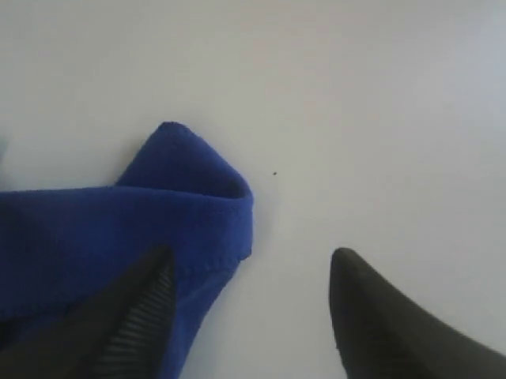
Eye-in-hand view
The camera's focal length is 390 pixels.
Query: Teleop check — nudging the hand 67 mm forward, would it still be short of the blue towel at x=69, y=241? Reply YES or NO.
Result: NO.
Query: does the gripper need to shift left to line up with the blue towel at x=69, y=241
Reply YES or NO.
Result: YES.
